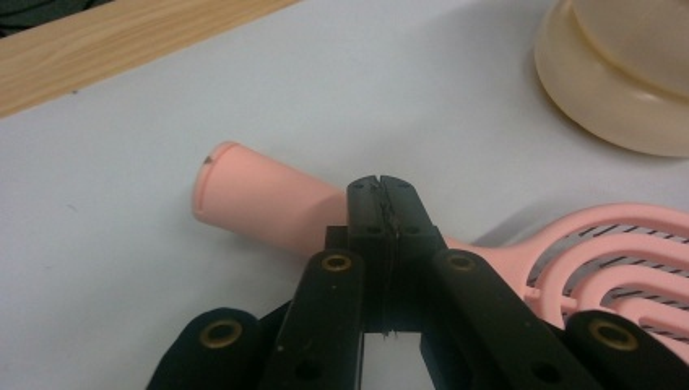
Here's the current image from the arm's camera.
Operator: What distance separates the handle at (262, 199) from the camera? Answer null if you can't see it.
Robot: 4.5 inches
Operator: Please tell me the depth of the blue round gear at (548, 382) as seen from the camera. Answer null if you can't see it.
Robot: null
